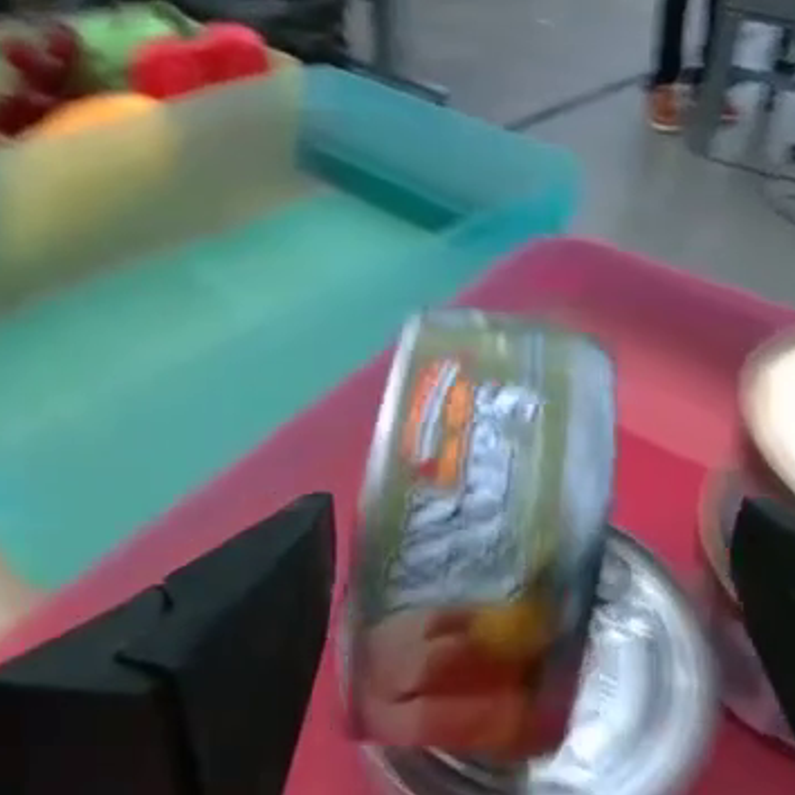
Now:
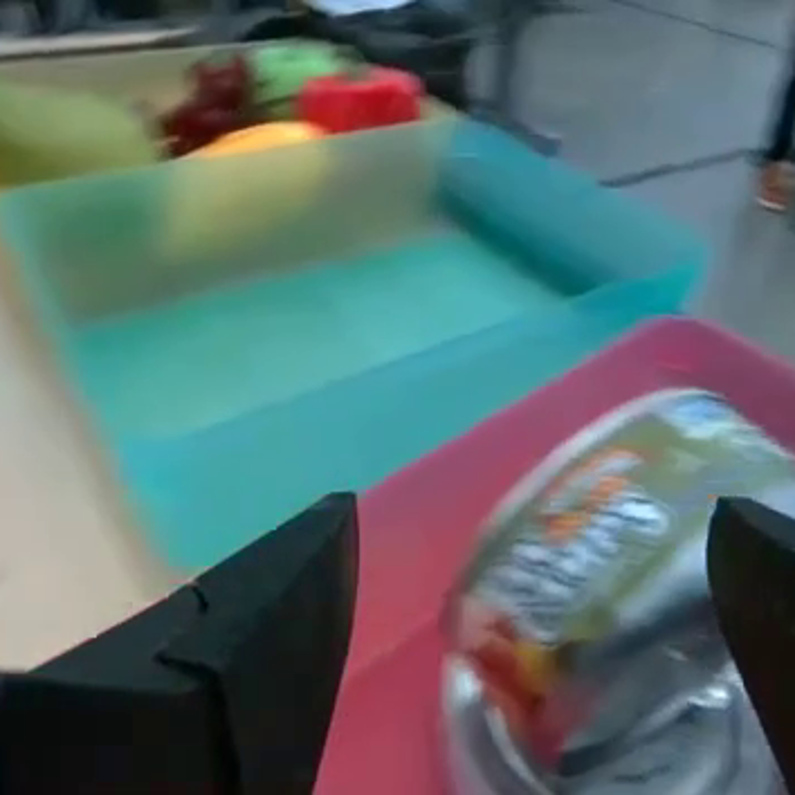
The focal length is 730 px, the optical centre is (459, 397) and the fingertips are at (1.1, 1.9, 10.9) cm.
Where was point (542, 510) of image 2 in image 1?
[416, 460]
